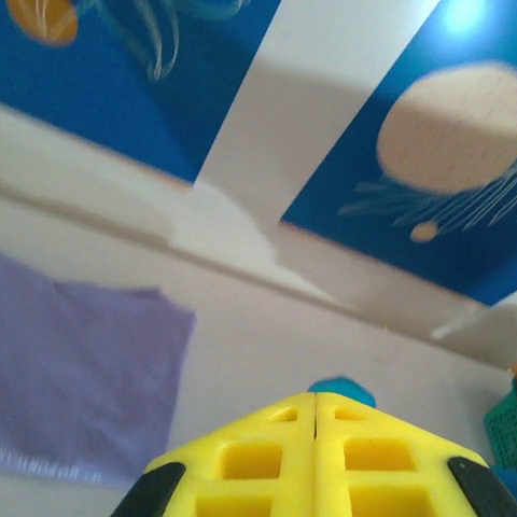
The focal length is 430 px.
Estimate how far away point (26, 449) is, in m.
0.39
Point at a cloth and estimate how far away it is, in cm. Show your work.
Pixel: (73, 365)
Opposite edges: (36, 474), (79, 283)
Span in pixels = √((79 - 36)² + (474 - 283)²) = 196 px
Physical span ≈ 20.7 cm
Distance = focal length × physical span / span in pixels = 430 × 20.7 / 196 = 45.4 cm
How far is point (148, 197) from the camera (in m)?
0.56
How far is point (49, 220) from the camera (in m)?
0.56
